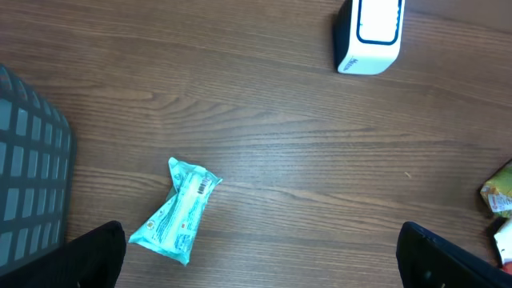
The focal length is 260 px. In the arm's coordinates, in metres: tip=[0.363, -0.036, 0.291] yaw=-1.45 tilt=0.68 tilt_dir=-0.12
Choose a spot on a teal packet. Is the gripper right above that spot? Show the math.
Teal packet: pixel (166, 234)
Going straight down, the gripper lands at: (218, 207)
Gap right in the picture ≈ -0.068 m
Gap up in the picture ≈ -0.034 m
Picture right, in the arm's axes = (cos(yaw), sin(yaw)) = (cos(-1.45), sin(-1.45)) = (0.121, -0.993)
Picture up, in the arm's axes = (-sin(yaw), cos(yaw)) = (0.993, 0.121)
Move = gap right × picture right + gap up × picture up = -0.068 × (0.121, -0.993) + (-0.034) × (0.993, 0.121) = (-0.042, 0.063) m
Goal = tip + move = (0.363, -0.036) + (-0.042, 0.063) = (0.321, 0.027) m
Distance to move = √((-0.042)² + 0.063²) = 0.076 m
Lined up (within 0.02 m)? 0.076 ≥ 0.02, so no
